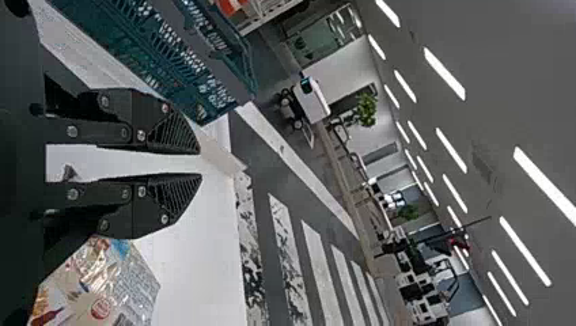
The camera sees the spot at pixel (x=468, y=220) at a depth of 8.06 metres.
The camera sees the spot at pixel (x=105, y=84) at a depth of 0.45 metres.
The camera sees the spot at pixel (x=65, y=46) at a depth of 0.39 metres.
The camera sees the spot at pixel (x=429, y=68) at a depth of 5.57 metres.
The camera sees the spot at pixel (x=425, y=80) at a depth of 6.11 metres.
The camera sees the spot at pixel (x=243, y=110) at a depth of 3.37 metres.
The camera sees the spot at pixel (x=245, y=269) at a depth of 1.94 metres.
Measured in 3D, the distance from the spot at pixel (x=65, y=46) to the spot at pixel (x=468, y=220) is 9.39 metres.
